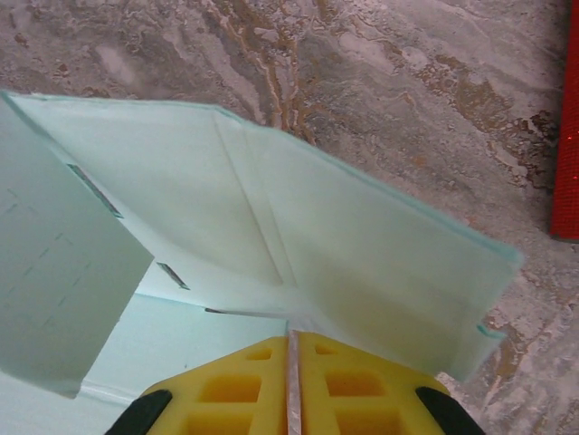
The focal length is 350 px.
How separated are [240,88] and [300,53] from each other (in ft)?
0.14

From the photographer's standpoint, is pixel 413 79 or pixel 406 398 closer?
pixel 406 398

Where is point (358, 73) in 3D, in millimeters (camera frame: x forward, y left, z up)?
(218, -42, 89)

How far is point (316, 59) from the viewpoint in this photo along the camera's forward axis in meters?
0.22

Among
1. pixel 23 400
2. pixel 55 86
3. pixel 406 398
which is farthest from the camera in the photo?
pixel 55 86

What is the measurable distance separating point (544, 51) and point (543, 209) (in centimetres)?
9.9

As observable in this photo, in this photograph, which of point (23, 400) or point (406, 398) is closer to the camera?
point (406, 398)

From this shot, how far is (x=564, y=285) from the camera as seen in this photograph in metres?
0.20

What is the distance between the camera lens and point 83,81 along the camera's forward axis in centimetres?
22.1

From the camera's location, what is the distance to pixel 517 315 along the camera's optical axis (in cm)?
20.4

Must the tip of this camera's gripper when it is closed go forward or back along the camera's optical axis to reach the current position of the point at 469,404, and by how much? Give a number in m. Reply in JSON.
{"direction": "forward", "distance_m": 0.107}

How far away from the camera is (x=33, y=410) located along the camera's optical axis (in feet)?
0.66

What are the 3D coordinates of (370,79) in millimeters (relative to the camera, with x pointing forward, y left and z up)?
(218, -49, 86)

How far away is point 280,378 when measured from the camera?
0.07 meters

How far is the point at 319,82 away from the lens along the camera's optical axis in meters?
0.22

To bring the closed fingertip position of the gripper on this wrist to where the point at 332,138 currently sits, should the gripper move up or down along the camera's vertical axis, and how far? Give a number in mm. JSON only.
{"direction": "up", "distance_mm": 84}

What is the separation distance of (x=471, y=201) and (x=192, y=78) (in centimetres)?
18.7

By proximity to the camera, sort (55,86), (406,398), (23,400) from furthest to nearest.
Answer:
1. (55,86)
2. (23,400)
3. (406,398)

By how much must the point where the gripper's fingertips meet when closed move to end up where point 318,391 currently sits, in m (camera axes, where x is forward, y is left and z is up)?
(-0.030, -0.004, 0.004)

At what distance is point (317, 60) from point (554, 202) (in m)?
0.16

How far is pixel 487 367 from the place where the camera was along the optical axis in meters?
0.20

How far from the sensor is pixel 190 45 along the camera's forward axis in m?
0.22

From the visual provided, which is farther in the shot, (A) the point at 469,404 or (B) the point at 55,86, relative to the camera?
(B) the point at 55,86

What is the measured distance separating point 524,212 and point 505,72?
3.43 inches

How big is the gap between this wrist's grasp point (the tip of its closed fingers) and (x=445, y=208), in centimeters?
15.4

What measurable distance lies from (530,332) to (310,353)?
18.7 cm

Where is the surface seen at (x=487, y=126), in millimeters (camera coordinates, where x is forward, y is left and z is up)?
(214, -120, 56)
